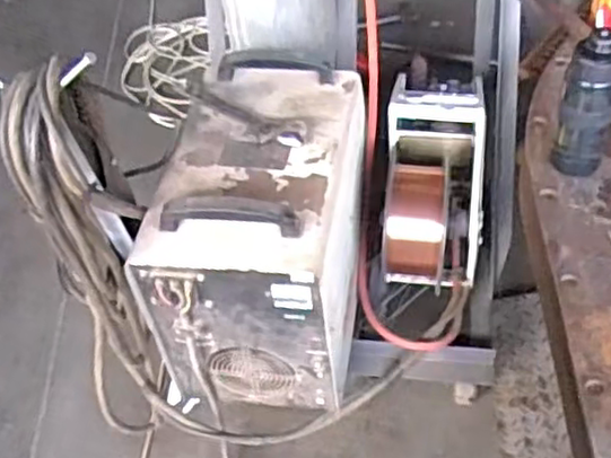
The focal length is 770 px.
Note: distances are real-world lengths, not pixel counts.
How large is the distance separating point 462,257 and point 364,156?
0.283 metres

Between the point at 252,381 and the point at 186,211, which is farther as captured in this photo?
the point at 252,381

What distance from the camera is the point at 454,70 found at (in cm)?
251.7

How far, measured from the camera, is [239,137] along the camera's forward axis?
49.75 inches

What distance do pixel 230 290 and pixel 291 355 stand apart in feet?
0.603

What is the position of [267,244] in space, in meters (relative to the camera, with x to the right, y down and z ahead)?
(-0.054, 0.022, 1.099)

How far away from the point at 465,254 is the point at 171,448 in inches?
27.62

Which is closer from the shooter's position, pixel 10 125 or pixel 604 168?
pixel 10 125

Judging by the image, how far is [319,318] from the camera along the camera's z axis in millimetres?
1147

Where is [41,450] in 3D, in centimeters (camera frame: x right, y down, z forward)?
(-53.4, 44.9, 158.6)

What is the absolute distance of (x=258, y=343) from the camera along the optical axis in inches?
48.36

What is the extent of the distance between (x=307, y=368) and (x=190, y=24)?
155.8 cm

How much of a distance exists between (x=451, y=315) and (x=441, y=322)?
24mm

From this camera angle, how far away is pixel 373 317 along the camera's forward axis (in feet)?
4.806

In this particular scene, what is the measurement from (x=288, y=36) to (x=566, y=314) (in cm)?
75.4

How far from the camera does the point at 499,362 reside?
1624 mm

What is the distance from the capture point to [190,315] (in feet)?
3.941

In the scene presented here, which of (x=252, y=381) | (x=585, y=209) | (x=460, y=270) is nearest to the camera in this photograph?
(x=585, y=209)

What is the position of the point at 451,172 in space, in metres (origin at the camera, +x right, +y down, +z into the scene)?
(0.278, -0.109, 1.453)

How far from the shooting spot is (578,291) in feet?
3.388

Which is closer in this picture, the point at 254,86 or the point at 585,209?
the point at 585,209

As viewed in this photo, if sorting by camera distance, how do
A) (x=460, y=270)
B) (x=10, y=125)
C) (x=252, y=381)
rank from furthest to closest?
(x=460, y=270) → (x=252, y=381) → (x=10, y=125)

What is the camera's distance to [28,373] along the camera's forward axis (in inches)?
67.05
